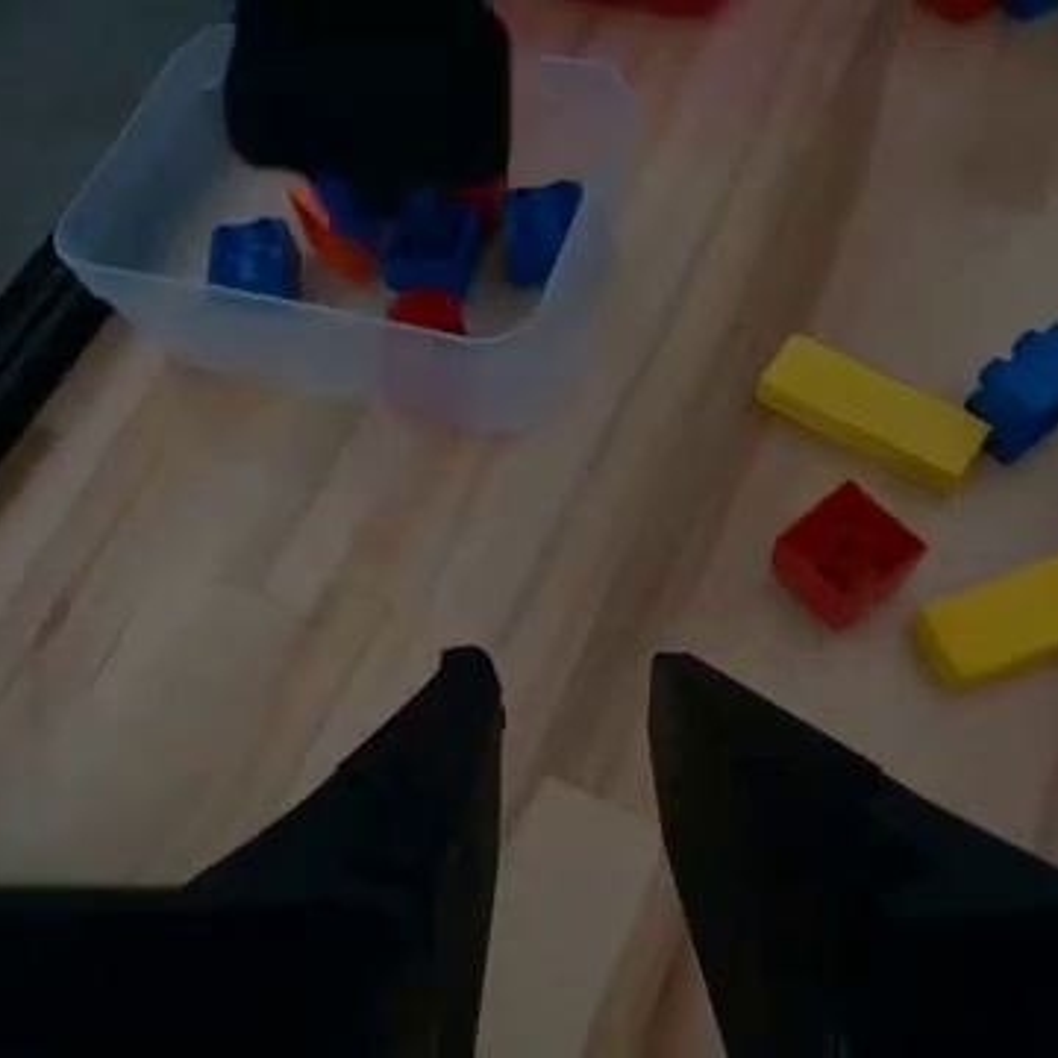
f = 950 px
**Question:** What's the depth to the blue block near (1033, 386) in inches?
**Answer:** approx. 11.4 in

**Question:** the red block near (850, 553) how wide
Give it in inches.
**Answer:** approx. 1.5 in

